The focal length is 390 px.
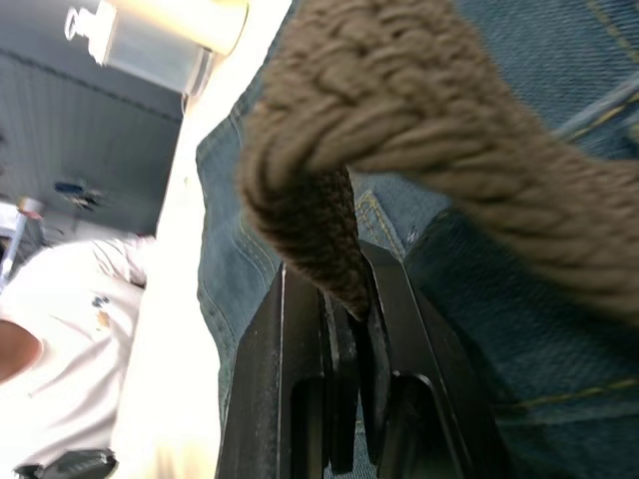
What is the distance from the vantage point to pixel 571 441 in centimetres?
6.7

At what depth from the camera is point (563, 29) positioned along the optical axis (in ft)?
0.303

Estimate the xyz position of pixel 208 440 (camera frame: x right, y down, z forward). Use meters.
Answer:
(-0.072, 0.139, 0.267)

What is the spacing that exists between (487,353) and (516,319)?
10mm

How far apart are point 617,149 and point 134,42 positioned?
543 millimetres

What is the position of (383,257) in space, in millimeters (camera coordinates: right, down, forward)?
(14, 4, 76)

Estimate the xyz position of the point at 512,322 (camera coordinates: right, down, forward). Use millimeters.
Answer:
(39, 17, 75)

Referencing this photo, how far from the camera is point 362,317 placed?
65 mm

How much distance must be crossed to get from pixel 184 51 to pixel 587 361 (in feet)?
1.841

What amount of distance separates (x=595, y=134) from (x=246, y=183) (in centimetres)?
7.5

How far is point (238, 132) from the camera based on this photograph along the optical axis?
317mm

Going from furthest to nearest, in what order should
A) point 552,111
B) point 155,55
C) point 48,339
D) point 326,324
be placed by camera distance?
point 48,339 → point 155,55 → point 552,111 → point 326,324

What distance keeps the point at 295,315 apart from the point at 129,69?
0.569 meters

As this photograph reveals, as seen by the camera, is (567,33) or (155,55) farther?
(155,55)

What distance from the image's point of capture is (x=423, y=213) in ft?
0.352

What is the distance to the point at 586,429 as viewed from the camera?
6.6 centimetres

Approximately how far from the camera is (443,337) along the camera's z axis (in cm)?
6.2

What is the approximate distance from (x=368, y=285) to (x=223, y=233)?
21.5 cm

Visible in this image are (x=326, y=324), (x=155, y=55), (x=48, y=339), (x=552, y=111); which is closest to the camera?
(x=326, y=324)

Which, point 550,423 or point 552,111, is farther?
point 552,111

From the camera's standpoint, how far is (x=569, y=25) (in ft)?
0.300

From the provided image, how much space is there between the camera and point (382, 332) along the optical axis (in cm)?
6.1

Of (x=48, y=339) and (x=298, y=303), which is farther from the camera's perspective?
(x=48, y=339)
